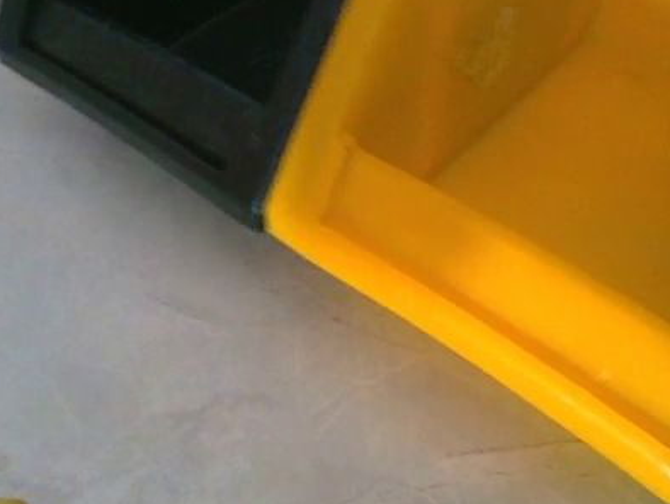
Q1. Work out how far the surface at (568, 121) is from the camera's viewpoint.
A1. Around 22.8 centimeters.

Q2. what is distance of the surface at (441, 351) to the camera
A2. The surface at (441, 351) sits about 17.5 centimeters away.

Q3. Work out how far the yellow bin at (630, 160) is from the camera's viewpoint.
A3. The depth is 21.5 centimeters.

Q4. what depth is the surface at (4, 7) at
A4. Looks like 21.0 centimeters.

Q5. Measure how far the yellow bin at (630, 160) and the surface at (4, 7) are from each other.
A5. Close to 20.2 centimeters.

